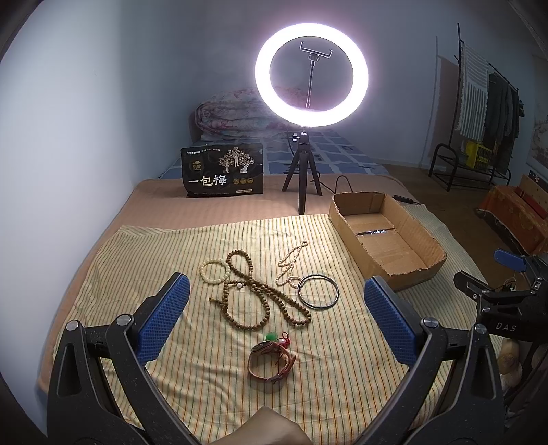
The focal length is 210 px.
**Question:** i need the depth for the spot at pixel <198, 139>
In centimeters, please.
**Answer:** 123.2

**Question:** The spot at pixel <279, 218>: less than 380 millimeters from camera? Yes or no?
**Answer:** no

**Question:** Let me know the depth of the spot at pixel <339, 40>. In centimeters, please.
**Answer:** 31.9

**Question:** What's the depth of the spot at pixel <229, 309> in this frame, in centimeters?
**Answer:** 30.8

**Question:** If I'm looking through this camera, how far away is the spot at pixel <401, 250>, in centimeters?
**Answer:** 40.7

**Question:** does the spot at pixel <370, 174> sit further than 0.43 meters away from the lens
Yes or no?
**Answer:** yes

